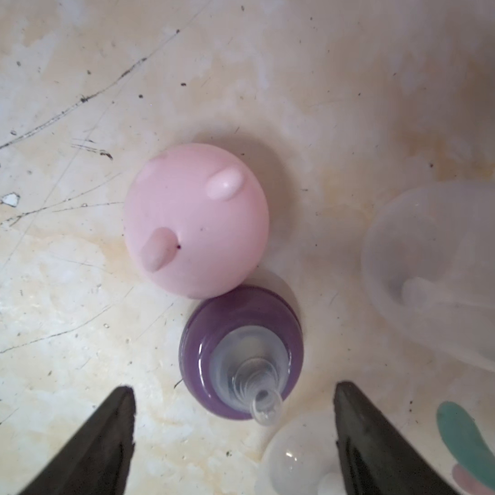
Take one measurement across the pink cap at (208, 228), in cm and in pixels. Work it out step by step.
True span ≈ 6.1 cm
Edges: (133, 181), (259, 260)
Apparent span = √((259 - 133)² + (260 - 181)²) = 149 px
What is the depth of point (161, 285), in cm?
13.1
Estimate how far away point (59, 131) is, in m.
0.146
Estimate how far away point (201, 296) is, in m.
0.137
